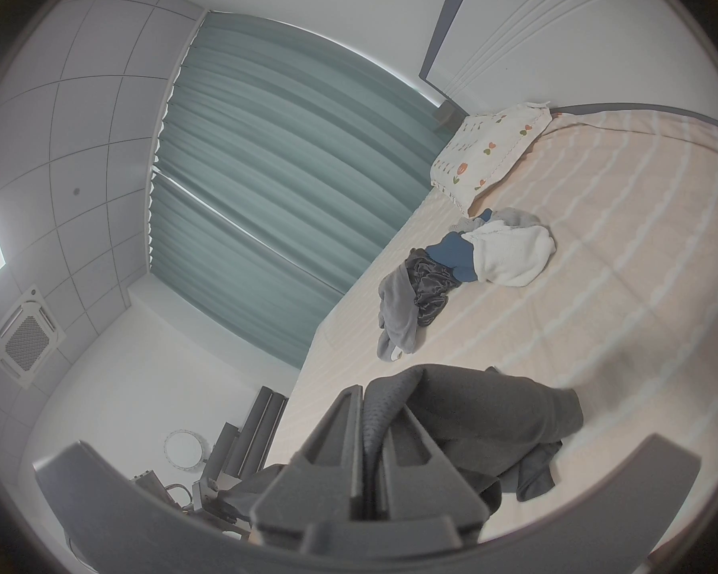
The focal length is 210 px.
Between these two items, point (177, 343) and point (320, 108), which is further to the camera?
point (177, 343)

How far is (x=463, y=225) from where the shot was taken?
468 millimetres

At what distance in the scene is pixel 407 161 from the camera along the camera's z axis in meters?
1.310

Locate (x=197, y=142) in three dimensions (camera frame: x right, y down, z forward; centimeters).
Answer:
(-146.5, -128.7, 130.5)

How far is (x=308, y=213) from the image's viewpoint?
1612 mm

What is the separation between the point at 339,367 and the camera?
0.867m

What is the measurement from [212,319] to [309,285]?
1.774m

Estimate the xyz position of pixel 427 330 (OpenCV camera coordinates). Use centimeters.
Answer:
(17.0, 10.8, 49.7)

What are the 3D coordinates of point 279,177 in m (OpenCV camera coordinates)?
(-0.636, -0.867, 1.463)

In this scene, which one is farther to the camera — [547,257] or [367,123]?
[367,123]

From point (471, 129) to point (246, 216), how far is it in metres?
1.812

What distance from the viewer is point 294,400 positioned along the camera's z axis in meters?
1.178

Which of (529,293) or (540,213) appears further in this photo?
(540,213)

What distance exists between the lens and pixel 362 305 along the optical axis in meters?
1.086

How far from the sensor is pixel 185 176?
1494mm

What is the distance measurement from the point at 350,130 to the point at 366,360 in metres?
1.457

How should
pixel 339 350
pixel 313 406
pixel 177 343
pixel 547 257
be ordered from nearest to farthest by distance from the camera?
pixel 547 257 → pixel 313 406 → pixel 339 350 → pixel 177 343

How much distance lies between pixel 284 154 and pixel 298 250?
0.820 metres

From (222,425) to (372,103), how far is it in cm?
361.2

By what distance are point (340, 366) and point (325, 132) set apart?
151.0 centimetres

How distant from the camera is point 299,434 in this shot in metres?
0.803

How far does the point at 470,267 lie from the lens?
40.8cm

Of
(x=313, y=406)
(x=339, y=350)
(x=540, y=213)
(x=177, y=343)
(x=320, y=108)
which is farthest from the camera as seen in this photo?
(x=177, y=343)
